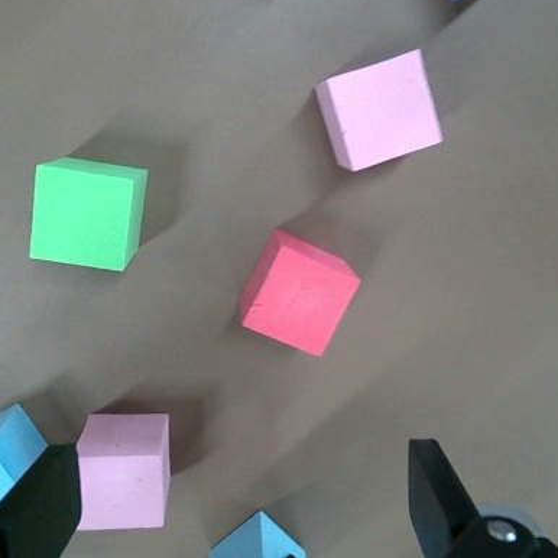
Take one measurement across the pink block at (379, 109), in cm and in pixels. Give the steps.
True size ≈ 5.9 cm
Edge pixels: (365, 66), (395, 157)
Size in pixels = √((395 - 365)² + (157 - 66)²) = 96 px
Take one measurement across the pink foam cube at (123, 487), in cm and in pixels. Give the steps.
True size ≈ 8.1 cm
Edge pixels: (122, 415), (124, 527)
Size in pixels = √((124 - 122)² + (527 - 415)²) = 112 px
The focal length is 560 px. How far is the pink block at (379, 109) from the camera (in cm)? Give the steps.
Depth = focal length · true size / size in pixels = 560 · 5.9 / 96 = 34.4 cm
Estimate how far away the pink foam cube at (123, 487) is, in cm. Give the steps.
Depth = focal length · true size / size in pixels = 560 · 8.1 / 112 = 40.5 cm
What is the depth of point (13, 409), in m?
0.43
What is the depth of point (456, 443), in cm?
48.3
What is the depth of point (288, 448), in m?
0.47
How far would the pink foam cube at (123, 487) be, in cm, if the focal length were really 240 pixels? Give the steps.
Depth = focal length · true size / size in pixels = 240 · 8.1 / 112 = 17.4 cm
